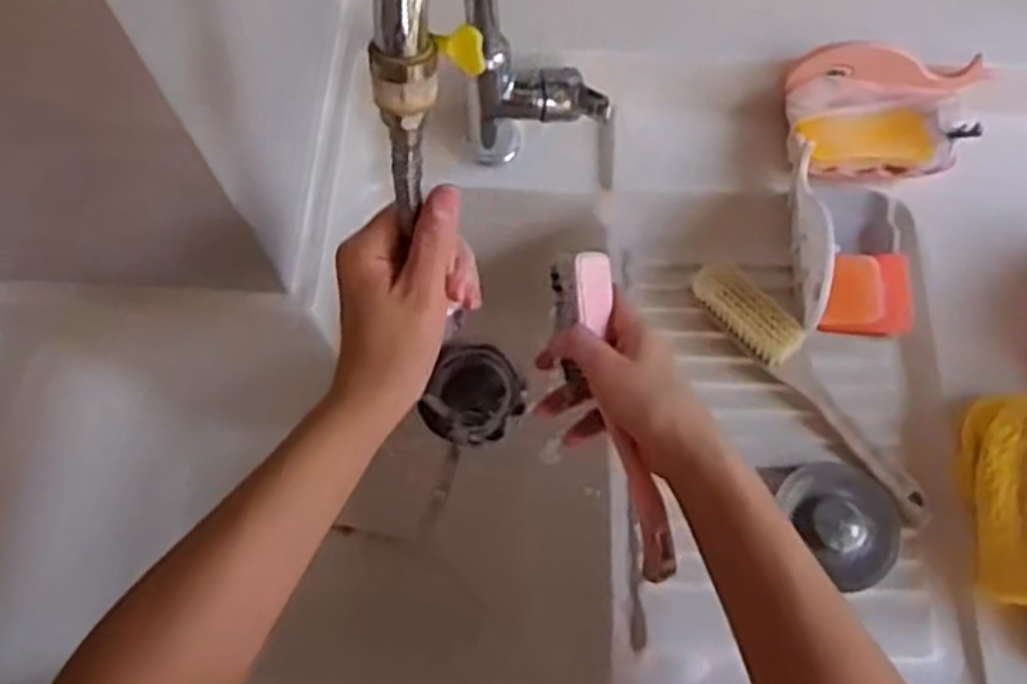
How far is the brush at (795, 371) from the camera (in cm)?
62.5
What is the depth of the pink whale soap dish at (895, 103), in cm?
68.9
